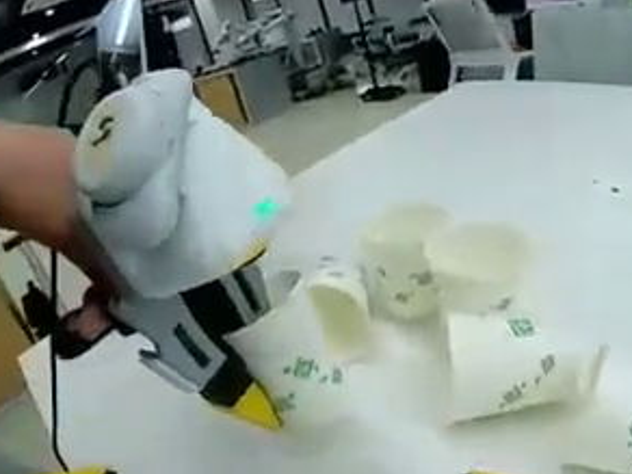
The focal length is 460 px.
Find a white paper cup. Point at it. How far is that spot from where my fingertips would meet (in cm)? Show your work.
Where the fingertips would meet: at (321, 443), depth ≈ 12.8 cm
White paper cup: at (399, 280), depth ≈ 34.7 cm
Ahead = object depth - fingertip depth = 34.7 - 12.8 = 21.9 cm
Right of the fingertips ≈ 7.9 cm
Down from the fingertips ≈ -3.8 cm
Distance = √(ahead² + right² + down²) = √(21.9² + 7.9² + (-3.8)²) = 23.6 cm
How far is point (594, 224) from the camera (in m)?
0.403
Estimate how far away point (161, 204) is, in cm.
14.8
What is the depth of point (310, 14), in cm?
487.8
